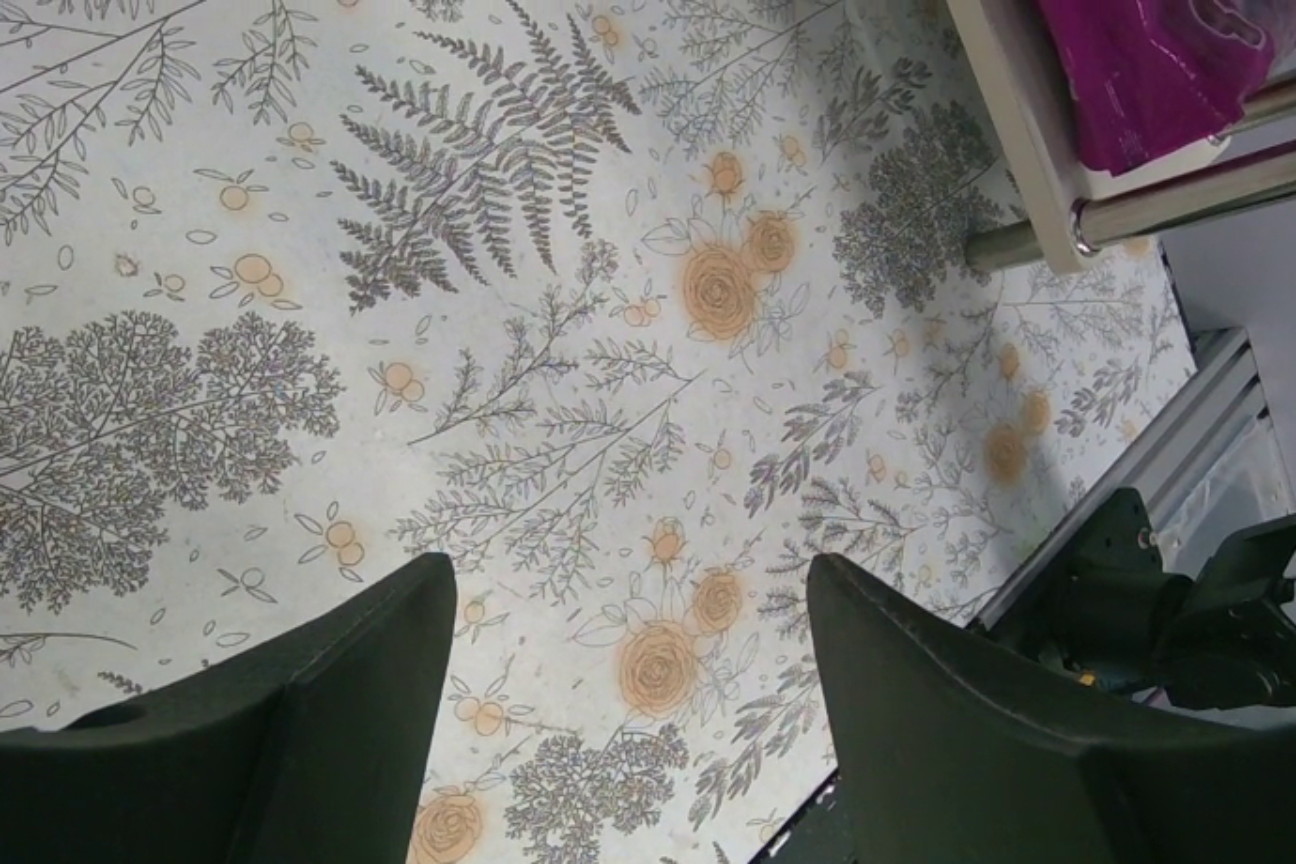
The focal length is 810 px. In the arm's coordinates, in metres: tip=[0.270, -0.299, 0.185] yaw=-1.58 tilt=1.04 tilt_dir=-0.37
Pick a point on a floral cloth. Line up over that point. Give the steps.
Floral cloth: pixel (352, 282)
Spot straight below the gripper: (395, 535)
Offset right in the image: about -0.018 m
Offset up in the image: about 0.091 m
Image right, in the arm's axes = (cos(yaw), sin(yaw)) = (cos(-1.58), sin(-1.58)) = (-0.009, -1.000)
Image up, in the arm's axes = (-sin(yaw), cos(yaw)) = (1.000, -0.009)
Move = offset right * image right + offset up * image up = -0.018 * (-0.009, -1.000) + 0.091 * (1.000, -0.009) = (0.091, 0.017) m
New position = tip + move = (0.270, -0.299) + (0.091, 0.017) = (0.361, -0.282) m
Distance to move = sqrt(0.091^2 + 0.017^2) = 0.093 m
Lined up before moving (within 0.02 m)? 0.093 >= 0.02, so no
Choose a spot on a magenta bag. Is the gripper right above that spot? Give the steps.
Magenta bag: pixel (1171, 61)
Spot straight below the gripper: (395, 535)
Offset right in the image: about 0.292 m
Offset up in the image: about 0.206 m
Image right, in the arm's axes = (cos(yaw), sin(yaw)) = (cos(-1.58), sin(-1.58)) = (-0.009, -1.000)
Image up, in the arm's axes = (-sin(yaw), cos(yaw)) = (1.000, -0.009)
Move = offset right * image right + offset up * image up = 0.292 * (-0.009, -1.000) + 0.206 * (1.000, -0.009) = (0.203, -0.294) m
New position = tip + move = (0.270, -0.299) + (0.203, -0.294) = (0.473, -0.593) m
Distance to move = sqrt(0.203^2 + (-0.294)^2) = 0.357 m
Lined up (within 0.02 m)? 0.357 >= 0.02, so no
